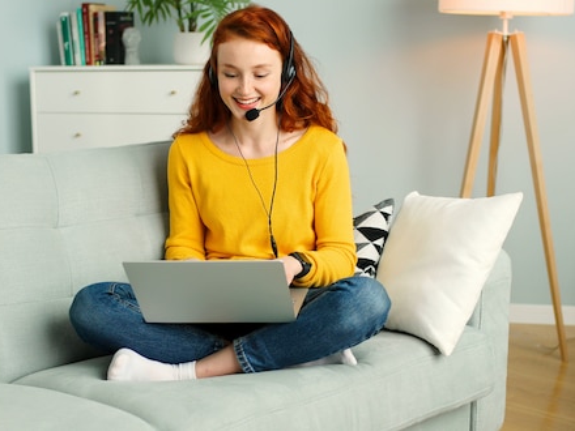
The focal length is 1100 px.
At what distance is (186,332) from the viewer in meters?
2.04

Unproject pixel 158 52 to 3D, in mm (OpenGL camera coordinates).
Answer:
(-500, 632, -4245)

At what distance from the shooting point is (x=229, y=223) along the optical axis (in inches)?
87.8

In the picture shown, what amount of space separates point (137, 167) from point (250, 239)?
0.31 metres

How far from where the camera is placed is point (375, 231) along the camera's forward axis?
7.89 ft

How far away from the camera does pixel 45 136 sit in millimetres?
4031

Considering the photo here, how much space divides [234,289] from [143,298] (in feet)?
0.59

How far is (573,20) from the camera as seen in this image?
360cm

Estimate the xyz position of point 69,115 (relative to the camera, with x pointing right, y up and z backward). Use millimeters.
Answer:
(-794, 365, -3984)

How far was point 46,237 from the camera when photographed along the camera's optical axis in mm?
2116

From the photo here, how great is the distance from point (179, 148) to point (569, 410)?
1269 mm

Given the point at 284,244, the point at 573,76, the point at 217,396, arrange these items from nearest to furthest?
the point at 217,396, the point at 284,244, the point at 573,76

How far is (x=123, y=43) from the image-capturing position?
13.4 ft

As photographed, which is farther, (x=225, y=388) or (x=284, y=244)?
(x=284, y=244)

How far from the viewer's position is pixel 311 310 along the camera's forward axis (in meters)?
2.00

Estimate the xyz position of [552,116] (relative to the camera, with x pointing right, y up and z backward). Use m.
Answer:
(0.88, 0.33, -3.66)

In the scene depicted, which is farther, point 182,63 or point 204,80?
point 182,63

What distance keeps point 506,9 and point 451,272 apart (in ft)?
3.85

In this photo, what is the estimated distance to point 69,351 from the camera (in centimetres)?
212

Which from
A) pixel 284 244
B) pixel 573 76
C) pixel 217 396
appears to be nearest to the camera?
pixel 217 396

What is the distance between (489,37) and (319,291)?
149 centimetres

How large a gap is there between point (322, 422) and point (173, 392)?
0.27 metres

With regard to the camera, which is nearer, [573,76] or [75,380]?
[75,380]
